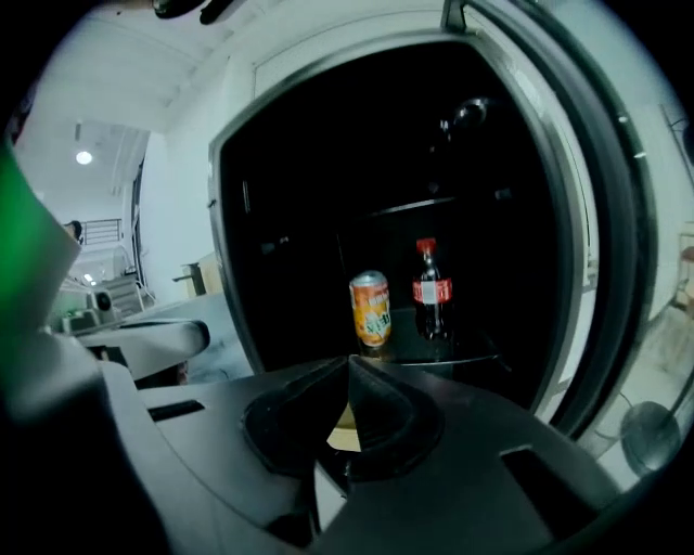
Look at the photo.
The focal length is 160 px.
### From where the camera stands, is the cola bottle near x=431, y=289 or point x=223, y=219 closer?
Going with point x=223, y=219.

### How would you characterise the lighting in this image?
The room is brightly lit, whereas the interior of the cabinet is very dark.

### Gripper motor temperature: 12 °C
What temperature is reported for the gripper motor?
12 °C

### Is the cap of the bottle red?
Yes, it is red.

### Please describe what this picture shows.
A wide-angle view over a dark gripper shows an open, dark-interiored cabinet or refrigerator with an orange drink can and a red-capped bottle of dark liquid on a shelf, in a bright room.

### If I'm looking through this camera, how far away is the orange can near x=369, y=308?
Estimated at 25.5 centimetres.

### Find the real distance, not the image one, between point x=216, y=230 and the orange can near x=369, y=308.
24.7 centimetres

### Depth estimate for point x=388, y=328, please.
27.3 centimetres or so.

